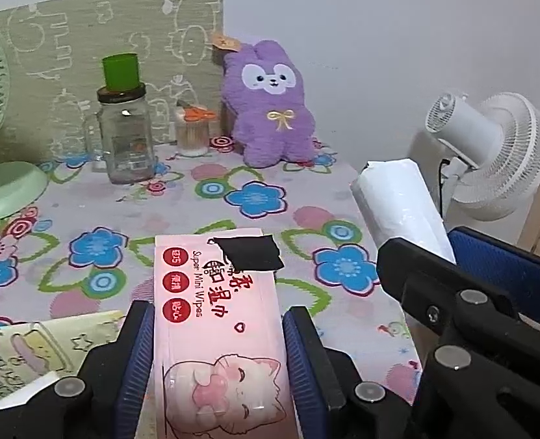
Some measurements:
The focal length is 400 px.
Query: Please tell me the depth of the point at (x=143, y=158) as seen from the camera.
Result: Around 55.5 cm
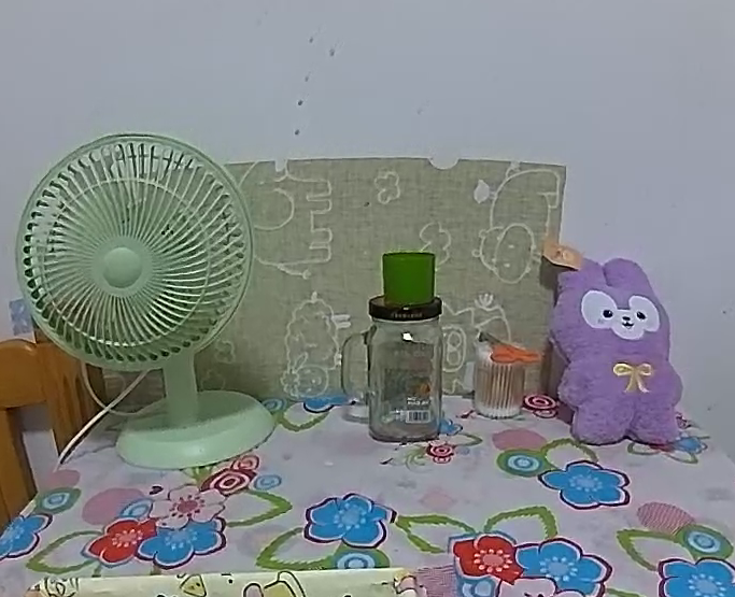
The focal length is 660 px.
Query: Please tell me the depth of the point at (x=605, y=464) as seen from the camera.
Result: Around 60.4 cm
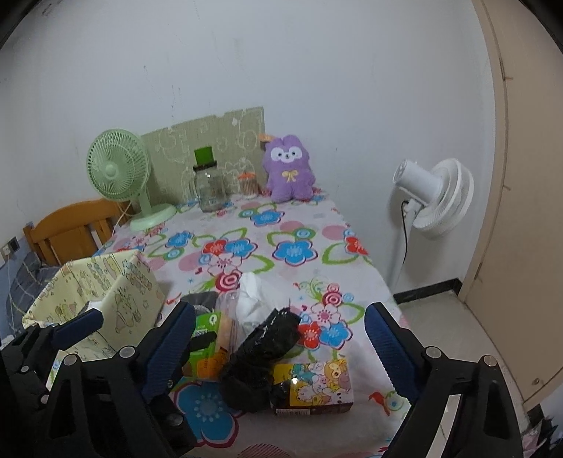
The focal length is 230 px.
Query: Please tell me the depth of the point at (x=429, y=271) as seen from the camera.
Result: Around 101.7 cm
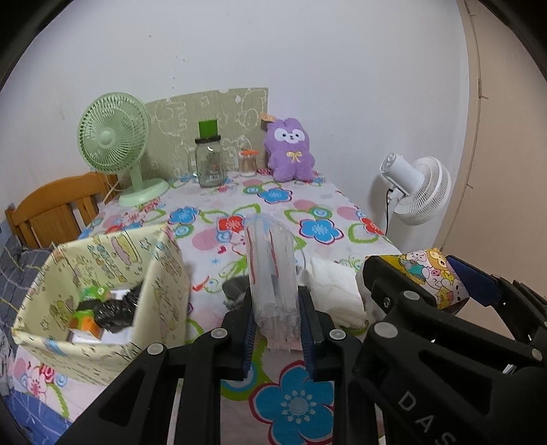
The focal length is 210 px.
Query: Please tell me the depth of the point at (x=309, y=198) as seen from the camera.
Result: Around 49.2 cm
